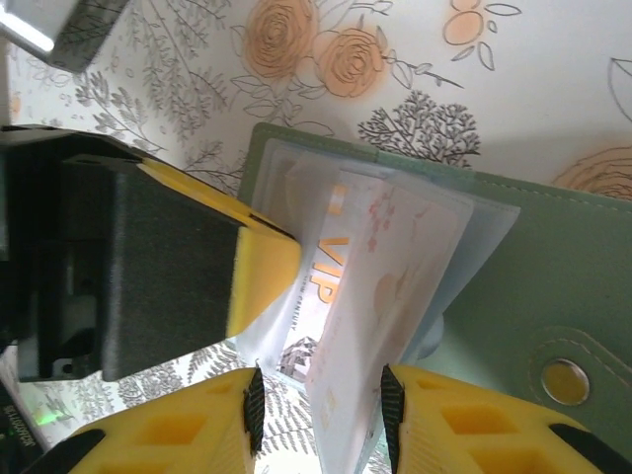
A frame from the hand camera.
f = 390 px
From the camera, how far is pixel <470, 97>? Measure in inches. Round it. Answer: That's 5 inches.
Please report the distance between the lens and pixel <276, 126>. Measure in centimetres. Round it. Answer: The depth is 17 centimetres.
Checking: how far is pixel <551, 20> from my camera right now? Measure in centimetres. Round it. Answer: Roughly 12 centimetres.
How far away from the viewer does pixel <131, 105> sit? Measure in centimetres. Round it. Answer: Somewhere near 22 centimetres.
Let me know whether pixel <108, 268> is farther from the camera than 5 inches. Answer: no
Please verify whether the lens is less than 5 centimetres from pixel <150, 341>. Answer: no
